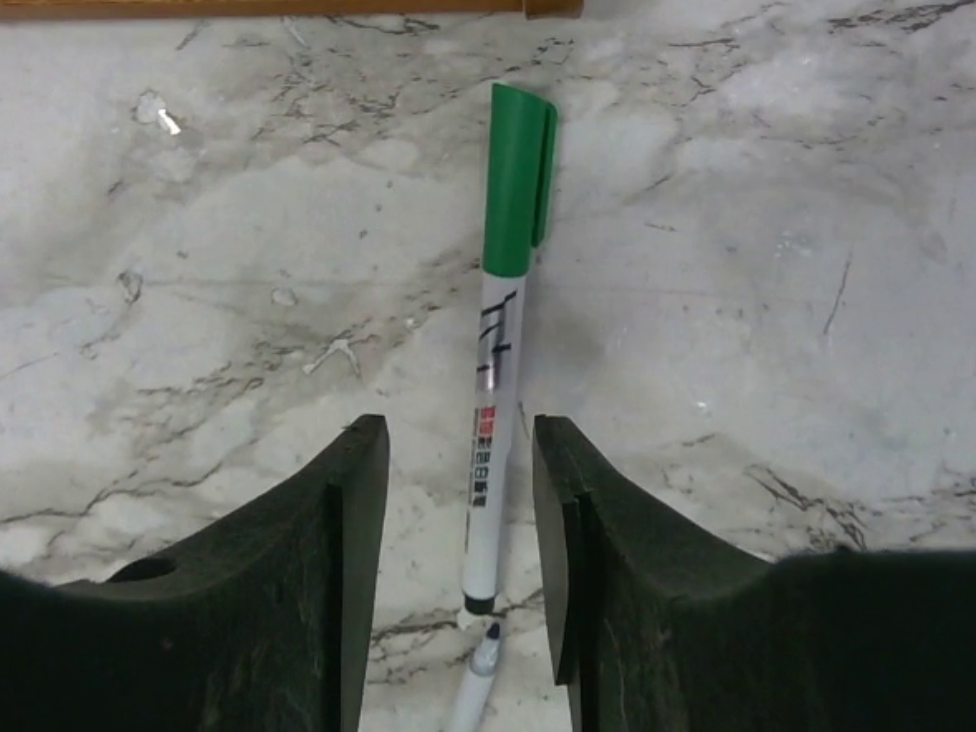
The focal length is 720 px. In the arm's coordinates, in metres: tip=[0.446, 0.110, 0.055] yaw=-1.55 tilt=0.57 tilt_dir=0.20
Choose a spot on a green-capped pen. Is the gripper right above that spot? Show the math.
Green-capped pen: pixel (511, 269)
Spot straight below the gripper: (478, 379)
Error right in the image ≈ 0.009 m
Error up in the image ≈ 0.029 m
Image right, in the arm's axes = (cos(yaw), sin(yaw)) = (cos(-1.55), sin(-1.55)) = (0.021, -1.000)
Image up, in the arm's axes = (-sin(yaw), cos(yaw)) = (1.000, 0.021)
Move = error right × image right + error up × image up = 0.009 × (0.021, -1.000) + 0.029 × (1.000, 0.021) = (0.029, -0.008) m
Target = tip + move = (0.446, 0.110) + (0.029, -0.008) = (0.475, 0.102) m
Length of the move = √(0.029² + (-0.008)²) = 0.030 m
Lined up (within 0.02 m)? 0.030 ≥ 0.02, so no
